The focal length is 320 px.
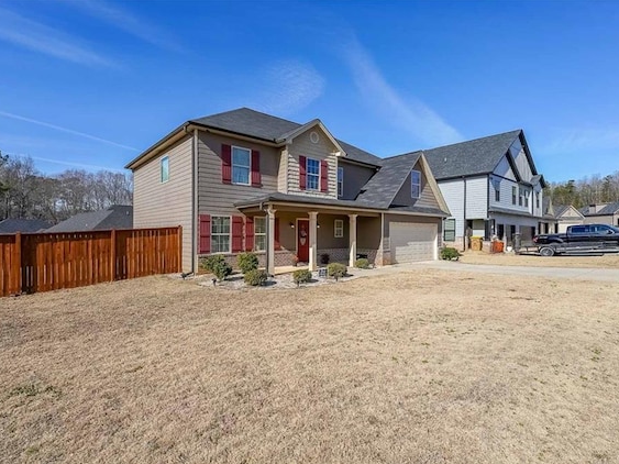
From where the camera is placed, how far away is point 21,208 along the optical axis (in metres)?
48.9

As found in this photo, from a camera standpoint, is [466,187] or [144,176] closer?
[144,176]

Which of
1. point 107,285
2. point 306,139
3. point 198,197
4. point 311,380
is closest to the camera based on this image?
point 311,380

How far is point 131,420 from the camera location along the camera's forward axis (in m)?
2.96

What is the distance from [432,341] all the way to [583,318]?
3884mm

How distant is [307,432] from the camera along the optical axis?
2824mm

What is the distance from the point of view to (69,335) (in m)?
5.45

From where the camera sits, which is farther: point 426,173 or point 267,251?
point 426,173

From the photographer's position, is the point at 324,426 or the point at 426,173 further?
the point at 426,173

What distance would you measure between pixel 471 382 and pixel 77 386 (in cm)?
466

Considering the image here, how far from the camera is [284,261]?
1497 cm

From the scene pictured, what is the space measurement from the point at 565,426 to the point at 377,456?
190cm

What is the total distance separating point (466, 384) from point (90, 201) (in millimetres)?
65099

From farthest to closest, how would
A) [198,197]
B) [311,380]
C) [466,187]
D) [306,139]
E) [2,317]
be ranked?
1. [466,187]
2. [306,139]
3. [198,197]
4. [2,317]
5. [311,380]

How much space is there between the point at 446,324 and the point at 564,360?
188 cm

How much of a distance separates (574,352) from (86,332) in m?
8.04

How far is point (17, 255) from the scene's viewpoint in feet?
29.1

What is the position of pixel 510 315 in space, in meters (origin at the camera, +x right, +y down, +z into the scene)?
(4.32, 1.79, 7.03)

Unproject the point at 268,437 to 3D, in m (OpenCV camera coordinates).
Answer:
(-0.36, 1.79, 2.75)

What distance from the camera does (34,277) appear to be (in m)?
9.27

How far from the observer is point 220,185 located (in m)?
13.1

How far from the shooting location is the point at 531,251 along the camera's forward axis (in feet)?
81.6

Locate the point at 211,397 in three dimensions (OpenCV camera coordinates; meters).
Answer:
(-1.07, 1.80, 3.42)
